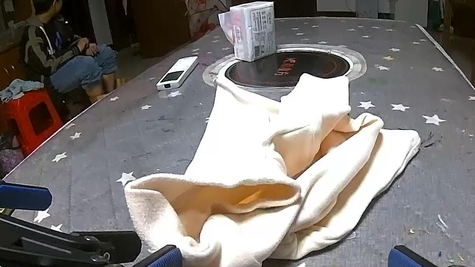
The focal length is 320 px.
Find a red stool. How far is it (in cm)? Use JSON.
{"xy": [32, 116], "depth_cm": 152.3}
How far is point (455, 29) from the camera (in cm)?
363.0
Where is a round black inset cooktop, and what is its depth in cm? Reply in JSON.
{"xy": [281, 68], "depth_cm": 59.9}
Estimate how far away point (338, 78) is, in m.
0.494
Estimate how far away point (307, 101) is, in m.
0.411
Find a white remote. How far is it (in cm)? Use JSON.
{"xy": [176, 75], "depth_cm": 56.4}
